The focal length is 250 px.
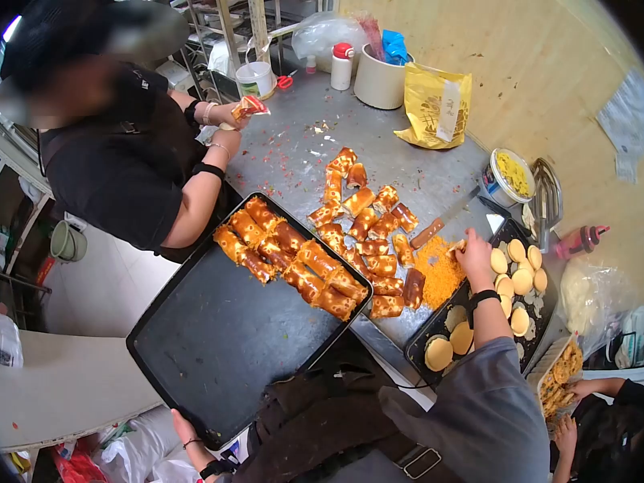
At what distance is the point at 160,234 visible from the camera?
376 mm

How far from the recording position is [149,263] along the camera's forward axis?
140.0 cm

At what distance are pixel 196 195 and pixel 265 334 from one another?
343 millimetres

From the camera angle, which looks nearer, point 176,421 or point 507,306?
point 176,421

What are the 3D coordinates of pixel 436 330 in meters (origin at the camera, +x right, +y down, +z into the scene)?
(0.291, 0.221, 0.551)

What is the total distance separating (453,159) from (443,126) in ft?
0.509

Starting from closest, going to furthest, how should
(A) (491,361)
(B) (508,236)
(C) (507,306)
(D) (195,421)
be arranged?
(A) (491,361) → (D) (195,421) → (C) (507,306) → (B) (508,236)

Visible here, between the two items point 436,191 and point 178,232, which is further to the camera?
point 436,191

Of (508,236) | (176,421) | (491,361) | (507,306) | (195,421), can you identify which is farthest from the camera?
(508,236)

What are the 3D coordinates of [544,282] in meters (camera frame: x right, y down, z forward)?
(0.788, 0.134, 0.598)

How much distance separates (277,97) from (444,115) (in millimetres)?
586

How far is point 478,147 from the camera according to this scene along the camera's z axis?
2.531ft

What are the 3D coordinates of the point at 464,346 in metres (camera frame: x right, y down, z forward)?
(0.350, 0.251, 0.492)

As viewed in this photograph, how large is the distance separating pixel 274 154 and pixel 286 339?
52.3 centimetres

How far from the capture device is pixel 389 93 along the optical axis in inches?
29.08

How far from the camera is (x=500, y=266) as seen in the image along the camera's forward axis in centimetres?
60.5

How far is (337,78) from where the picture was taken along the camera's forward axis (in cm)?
77.2

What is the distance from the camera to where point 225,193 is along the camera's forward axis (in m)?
0.629

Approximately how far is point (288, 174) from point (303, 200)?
0.094 metres

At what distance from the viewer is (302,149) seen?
28.31 inches

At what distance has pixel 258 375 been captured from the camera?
0.509 m

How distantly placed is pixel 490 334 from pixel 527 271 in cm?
40.5

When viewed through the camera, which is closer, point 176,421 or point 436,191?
point 176,421
